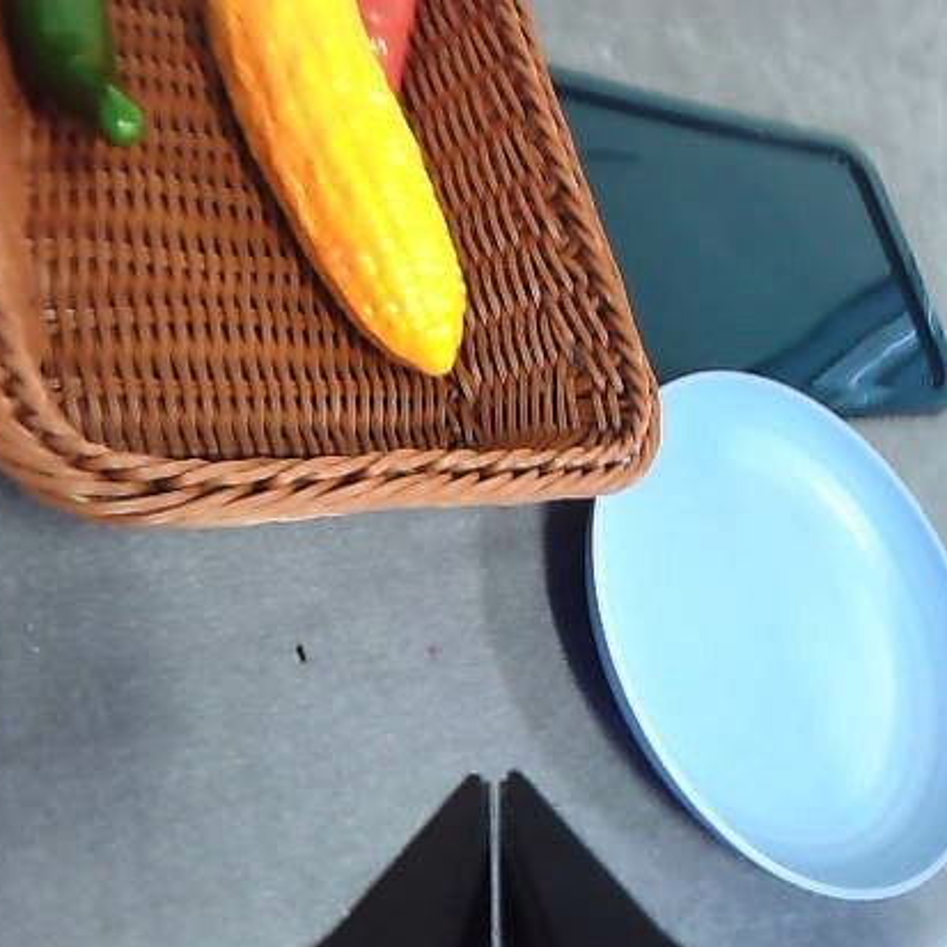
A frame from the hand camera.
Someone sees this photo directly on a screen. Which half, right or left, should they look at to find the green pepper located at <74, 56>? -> left
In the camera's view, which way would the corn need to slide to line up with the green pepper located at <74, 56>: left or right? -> left
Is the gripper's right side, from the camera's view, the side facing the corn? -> no
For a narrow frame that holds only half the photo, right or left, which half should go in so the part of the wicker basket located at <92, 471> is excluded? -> right
